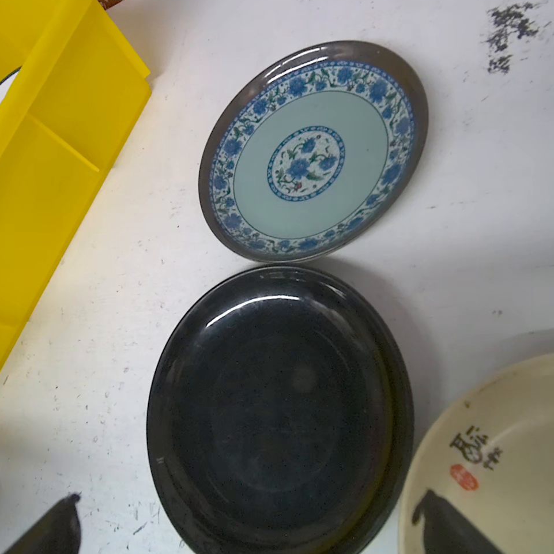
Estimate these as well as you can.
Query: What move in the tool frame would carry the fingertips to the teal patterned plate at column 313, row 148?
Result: 4.0 cm to the right, 5.4 cm up and 21.4 cm forward
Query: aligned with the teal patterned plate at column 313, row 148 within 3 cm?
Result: no
